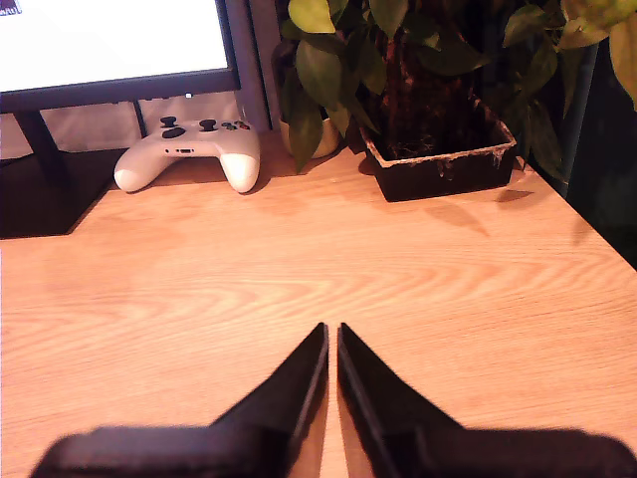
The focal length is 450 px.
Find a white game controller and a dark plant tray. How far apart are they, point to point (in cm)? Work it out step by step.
White game controller: pixel (231, 141), depth ≈ 46.4 cm
Dark plant tray: pixel (483, 168), depth ≈ 40.6 cm
Gap across the image ≈ 24.0 cm
Depth gap = 46.4 - 40.6 = 5.8 cm
Distance = √(gap across the image² + depth gap²) = √(24.0² + 5.8²) = 24.7 cm
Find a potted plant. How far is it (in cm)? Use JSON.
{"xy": [394, 65], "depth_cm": 42.8}
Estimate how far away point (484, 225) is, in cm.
37.5
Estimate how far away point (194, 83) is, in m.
0.38
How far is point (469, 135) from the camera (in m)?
0.48
